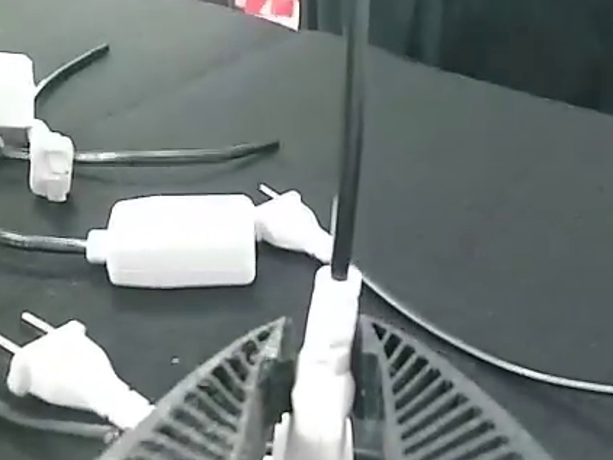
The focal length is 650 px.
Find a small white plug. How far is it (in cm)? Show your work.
Position in the image: (288, 224)
Edges: (286, 248), (302, 201)
Size in pixels = √((302 - 286)² + (248 - 201)²) = 50 px
Real size ≈ 1.9 cm
Distance = focal length · real size / size in pixels = 650 · 1.9 / 50 = 24.7 cm
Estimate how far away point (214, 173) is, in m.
0.27
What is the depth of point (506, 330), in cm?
22.1
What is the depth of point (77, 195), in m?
0.25
